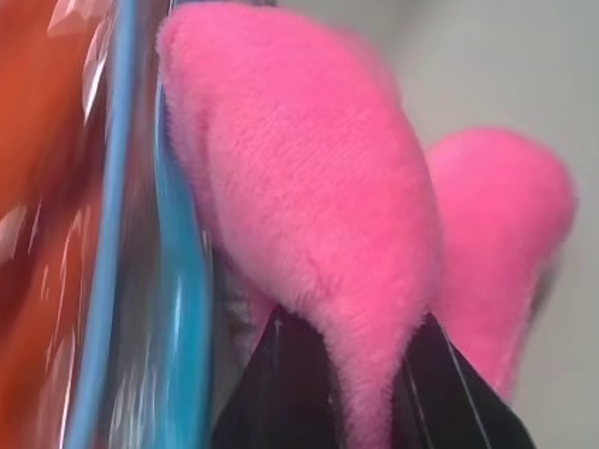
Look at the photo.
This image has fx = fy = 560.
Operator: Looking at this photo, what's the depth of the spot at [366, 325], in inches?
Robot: The spot at [366, 325] sits about 2.6 in away.
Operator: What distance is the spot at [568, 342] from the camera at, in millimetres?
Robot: Depth: 133 mm.
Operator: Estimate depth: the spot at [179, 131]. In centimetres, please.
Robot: That's 9.7 cm.
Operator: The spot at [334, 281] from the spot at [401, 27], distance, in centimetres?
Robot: Roughly 13.2 cm.
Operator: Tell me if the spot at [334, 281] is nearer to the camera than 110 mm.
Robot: yes
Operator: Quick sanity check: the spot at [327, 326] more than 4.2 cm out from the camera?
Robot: yes
